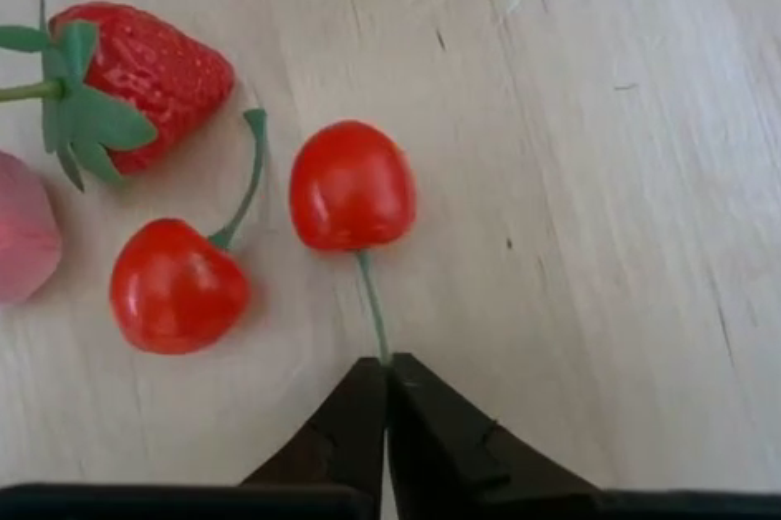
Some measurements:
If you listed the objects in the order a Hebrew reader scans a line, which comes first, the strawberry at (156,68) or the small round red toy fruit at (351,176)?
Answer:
the small round red toy fruit
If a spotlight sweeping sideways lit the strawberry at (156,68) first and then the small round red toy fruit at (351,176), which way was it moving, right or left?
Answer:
right
